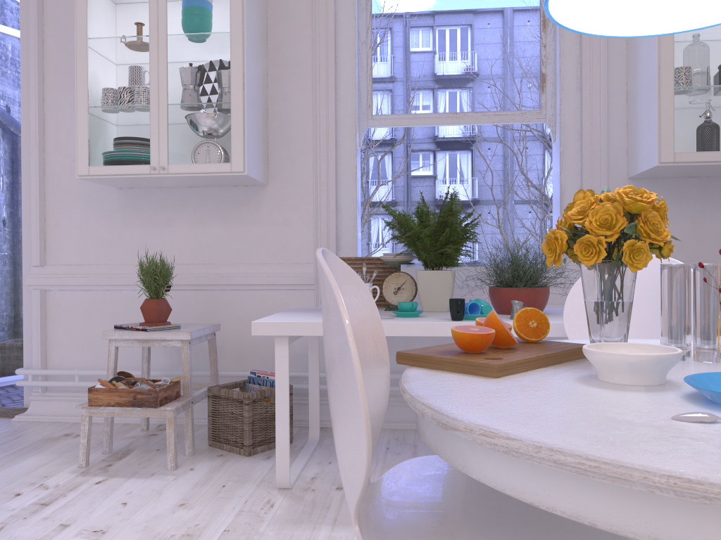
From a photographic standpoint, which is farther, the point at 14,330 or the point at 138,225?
the point at 14,330

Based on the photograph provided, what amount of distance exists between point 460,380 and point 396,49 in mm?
2670

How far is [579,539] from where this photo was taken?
0.85 m

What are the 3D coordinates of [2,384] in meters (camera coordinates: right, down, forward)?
(-2.41, 0.77, 4.20)

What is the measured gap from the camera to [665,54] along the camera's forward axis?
266cm

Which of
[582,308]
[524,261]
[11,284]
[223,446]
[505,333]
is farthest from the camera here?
[11,284]

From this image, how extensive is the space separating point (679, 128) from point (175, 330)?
2342 millimetres

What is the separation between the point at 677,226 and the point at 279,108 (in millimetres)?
2068

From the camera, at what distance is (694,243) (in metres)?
3.03

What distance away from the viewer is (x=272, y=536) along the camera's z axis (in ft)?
6.18

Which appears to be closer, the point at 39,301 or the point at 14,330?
the point at 39,301

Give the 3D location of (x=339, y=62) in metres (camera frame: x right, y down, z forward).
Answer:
(-0.11, -1.07, 3.23)

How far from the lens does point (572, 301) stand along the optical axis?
1.94 m

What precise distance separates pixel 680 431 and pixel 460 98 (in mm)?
2811

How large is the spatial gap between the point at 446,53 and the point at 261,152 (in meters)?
1.11

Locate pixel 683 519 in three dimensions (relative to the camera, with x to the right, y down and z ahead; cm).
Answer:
(29, 23, 57)

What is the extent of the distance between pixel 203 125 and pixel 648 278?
78.7 inches

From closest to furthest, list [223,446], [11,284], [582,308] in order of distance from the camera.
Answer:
[582,308] → [223,446] → [11,284]

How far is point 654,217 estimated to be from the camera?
1165 millimetres

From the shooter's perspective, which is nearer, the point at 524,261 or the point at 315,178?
the point at 524,261

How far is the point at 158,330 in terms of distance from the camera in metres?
2.74

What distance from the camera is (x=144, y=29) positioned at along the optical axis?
2888 millimetres

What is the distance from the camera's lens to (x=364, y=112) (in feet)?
10.9
